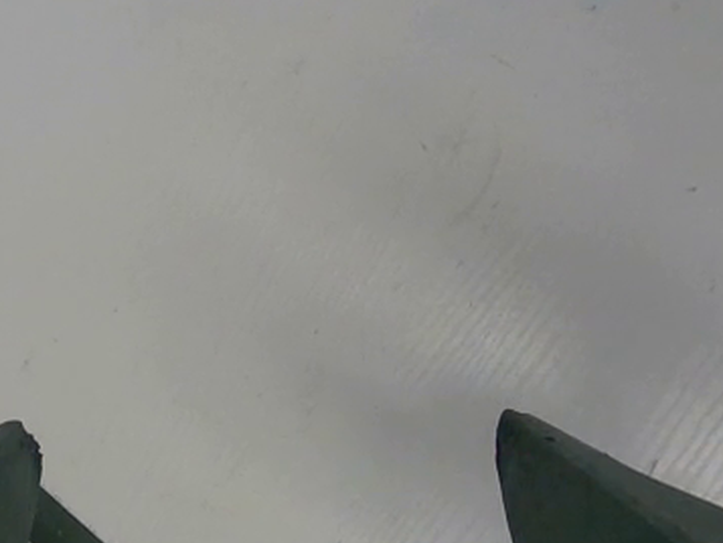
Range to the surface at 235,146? approximately 34.6 cm
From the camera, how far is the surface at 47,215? approximately 36.8 cm
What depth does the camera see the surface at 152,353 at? approximately 34.6 cm
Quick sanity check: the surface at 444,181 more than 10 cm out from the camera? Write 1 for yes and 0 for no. 1
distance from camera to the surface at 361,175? approximately 33.0 cm
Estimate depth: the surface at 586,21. approximately 31.3 cm
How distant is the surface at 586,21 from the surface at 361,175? approximately 10.0 cm
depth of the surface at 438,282 approximately 31.7 cm
